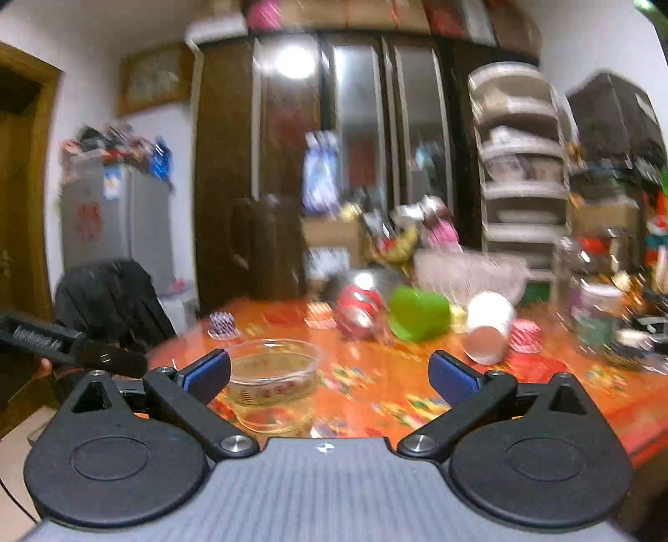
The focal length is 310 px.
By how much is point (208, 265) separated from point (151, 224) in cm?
53.2

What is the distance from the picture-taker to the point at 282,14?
117.1 cm

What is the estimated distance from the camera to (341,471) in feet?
0.159

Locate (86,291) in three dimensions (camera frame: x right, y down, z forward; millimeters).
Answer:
(-945, 49, 934)

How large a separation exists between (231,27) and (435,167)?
4.306ft

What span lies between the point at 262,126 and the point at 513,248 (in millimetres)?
1170

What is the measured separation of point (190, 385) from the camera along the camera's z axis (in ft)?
0.301

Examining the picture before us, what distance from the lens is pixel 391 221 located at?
928 millimetres

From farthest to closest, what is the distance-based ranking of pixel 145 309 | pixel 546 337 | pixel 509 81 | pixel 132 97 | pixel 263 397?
pixel 132 97, pixel 145 309, pixel 509 81, pixel 546 337, pixel 263 397

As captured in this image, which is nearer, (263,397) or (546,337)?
(263,397)

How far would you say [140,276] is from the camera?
1.095 m

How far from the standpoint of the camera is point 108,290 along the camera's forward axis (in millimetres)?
1000

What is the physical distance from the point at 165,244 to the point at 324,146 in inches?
45.61

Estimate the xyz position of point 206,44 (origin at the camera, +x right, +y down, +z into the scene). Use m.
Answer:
(-0.653, -1.234, 1.198)

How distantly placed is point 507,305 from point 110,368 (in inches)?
16.74

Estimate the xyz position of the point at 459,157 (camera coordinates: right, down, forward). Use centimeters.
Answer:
(60.9, -57.2, 130.0)

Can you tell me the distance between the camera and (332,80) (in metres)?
1.272

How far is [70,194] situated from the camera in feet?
3.959

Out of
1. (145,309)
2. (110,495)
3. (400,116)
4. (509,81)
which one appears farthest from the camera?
(400,116)

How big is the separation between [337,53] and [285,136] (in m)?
0.531

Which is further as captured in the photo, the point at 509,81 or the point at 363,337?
the point at 509,81

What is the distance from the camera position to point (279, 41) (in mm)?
1226

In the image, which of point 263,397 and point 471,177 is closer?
point 263,397
